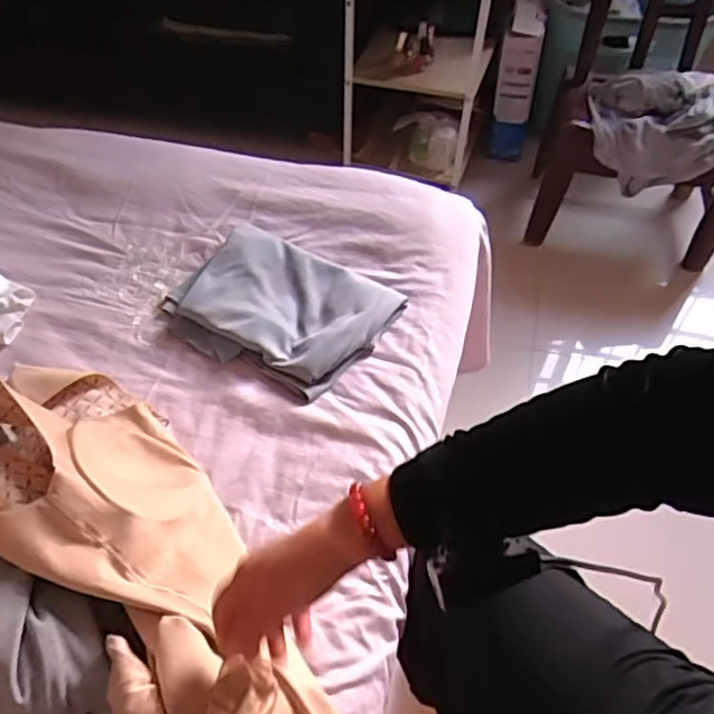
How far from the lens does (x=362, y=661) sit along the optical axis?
1.937 feet

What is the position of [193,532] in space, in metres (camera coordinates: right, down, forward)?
(-0.153, 0.163, 0.602)

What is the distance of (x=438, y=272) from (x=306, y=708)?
0.549 m

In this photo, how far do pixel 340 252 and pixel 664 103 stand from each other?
1.038 meters

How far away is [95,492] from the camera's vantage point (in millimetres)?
557

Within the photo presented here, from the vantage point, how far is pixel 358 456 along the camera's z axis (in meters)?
0.699

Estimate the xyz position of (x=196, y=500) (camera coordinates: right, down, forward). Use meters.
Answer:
(-0.158, 0.140, 0.635)

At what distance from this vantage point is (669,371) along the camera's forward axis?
1.265 feet

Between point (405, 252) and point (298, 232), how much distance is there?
15.1 centimetres

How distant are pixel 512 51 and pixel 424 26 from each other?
0.939ft

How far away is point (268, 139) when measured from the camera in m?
1.989

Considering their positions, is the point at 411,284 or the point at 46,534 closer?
the point at 46,534

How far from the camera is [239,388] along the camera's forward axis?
29.64 inches

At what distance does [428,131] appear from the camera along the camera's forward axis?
1799 mm

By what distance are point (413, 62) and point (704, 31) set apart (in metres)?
0.736

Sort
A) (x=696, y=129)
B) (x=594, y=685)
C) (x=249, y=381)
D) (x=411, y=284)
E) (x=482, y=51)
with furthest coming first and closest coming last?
1. (x=482, y=51)
2. (x=696, y=129)
3. (x=411, y=284)
4. (x=249, y=381)
5. (x=594, y=685)

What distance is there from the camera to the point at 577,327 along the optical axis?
1.627m

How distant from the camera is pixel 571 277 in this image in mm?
1675

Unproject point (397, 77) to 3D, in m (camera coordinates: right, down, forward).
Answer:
(0.093, -0.674, 1.597)

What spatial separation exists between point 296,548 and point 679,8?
5.831 ft

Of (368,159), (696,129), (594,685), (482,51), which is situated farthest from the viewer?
(368,159)

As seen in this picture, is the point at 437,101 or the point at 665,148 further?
the point at 437,101

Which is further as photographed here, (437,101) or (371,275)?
(437,101)
